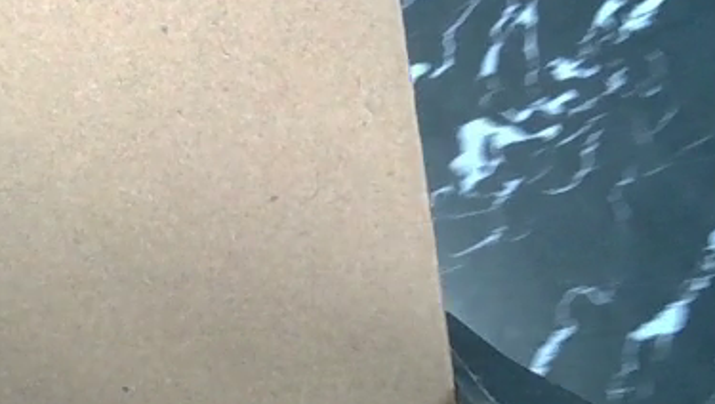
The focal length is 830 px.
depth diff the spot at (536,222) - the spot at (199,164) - 33.3 cm.
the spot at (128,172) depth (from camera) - 9.5 cm.
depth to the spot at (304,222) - 9.9 cm.
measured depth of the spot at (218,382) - 9.1 cm.
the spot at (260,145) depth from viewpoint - 10.0 cm.
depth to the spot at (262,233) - 9.7 cm.
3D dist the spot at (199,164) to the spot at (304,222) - 1.4 cm.
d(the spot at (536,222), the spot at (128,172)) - 35.5 cm.
